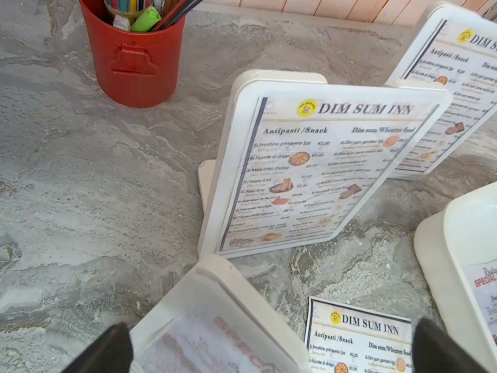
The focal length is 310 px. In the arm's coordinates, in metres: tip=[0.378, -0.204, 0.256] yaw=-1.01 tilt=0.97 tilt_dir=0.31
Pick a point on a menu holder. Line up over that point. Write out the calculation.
Menu holder: at (242, 289)
Where the gripper would land: (242, 331)
Gap right in the picture ≈ -0.002 m
Gap up in the picture ≈ 0.014 m
Picture right, in the arm's axes = (cos(yaw), sin(yaw)) = (cos(-1.01), sin(-1.01)) = (0.532, -0.847)
Picture up, in the arm's axes = (-sin(yaw), cos(yaw)) = (0.847, 0.532)
Move = gap right * picture right + gap up * picture up = -0.002 * (0.532, -0.847) + 0.014 * (0.847, 0.532) = (0.011, 0.009) m
New position = tip + move = (0.378, -0.204) + (0.011, 0.009) = (0.389, -0.195) m
Distance to move = sqrt(0.011^2 + 0.009^2) = 0.014 m
Lined up to begin with (within 0.02 m)? 0.014 < 0.02, so yes
